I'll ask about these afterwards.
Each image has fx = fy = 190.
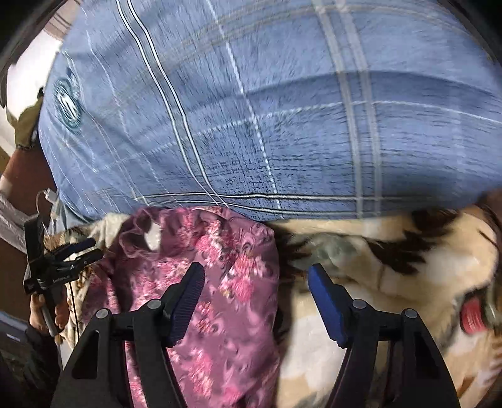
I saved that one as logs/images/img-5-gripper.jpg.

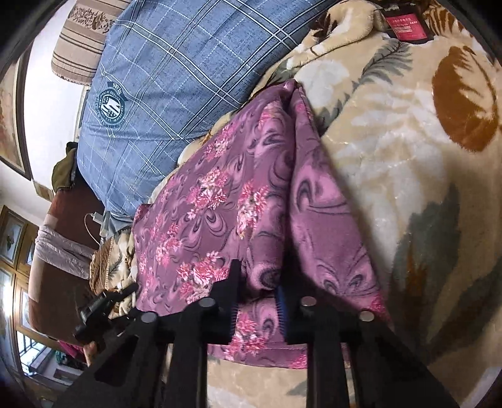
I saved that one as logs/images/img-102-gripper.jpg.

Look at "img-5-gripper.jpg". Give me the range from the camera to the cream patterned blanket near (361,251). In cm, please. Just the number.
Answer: 15
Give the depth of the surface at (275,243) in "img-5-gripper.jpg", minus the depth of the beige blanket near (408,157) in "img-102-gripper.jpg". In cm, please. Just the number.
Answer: 10
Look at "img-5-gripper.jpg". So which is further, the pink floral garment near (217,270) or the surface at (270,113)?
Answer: pink floral garment near (217,270)
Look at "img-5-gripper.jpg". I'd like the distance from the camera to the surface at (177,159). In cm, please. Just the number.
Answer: 19
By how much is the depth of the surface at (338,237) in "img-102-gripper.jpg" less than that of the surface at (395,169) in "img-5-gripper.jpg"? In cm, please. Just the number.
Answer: 2
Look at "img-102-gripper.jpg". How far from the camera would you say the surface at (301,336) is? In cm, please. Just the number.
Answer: 6
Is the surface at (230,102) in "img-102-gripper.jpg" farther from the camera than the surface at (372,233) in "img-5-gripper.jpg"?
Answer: Yes
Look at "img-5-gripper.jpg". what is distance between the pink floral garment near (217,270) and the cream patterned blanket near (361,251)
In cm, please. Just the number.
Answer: 15
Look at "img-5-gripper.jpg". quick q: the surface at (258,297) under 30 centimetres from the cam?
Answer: Yes
